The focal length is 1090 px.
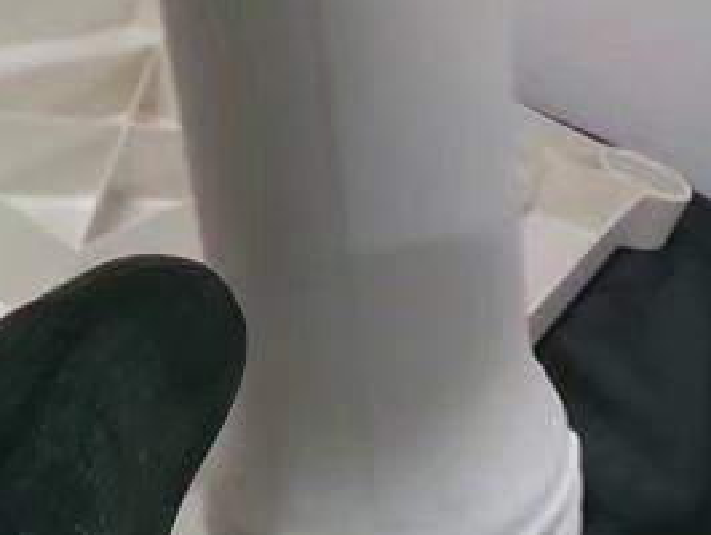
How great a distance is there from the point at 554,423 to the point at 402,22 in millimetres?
60

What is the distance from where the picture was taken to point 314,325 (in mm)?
114

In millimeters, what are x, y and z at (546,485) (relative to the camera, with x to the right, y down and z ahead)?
(23, 26, 129)

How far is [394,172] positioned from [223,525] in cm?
4.9

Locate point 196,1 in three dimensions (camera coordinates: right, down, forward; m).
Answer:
(-0.015, -0.025, 0.100)

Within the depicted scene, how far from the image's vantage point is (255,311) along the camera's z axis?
0.379 ft

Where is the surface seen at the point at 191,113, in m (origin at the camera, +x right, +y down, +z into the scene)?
(-0.016, -0.016, 0.110)

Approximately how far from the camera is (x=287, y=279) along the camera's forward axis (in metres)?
0.112

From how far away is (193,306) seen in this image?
92 mm

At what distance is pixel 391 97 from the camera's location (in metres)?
0.102

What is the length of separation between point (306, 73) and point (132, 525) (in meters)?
0.042

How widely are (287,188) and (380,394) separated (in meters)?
0.026

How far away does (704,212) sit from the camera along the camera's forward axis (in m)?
0.593

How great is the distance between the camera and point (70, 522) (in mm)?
71

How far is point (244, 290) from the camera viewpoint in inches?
4.54

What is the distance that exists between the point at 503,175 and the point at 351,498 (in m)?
0.039

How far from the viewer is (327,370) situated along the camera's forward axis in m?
0.117
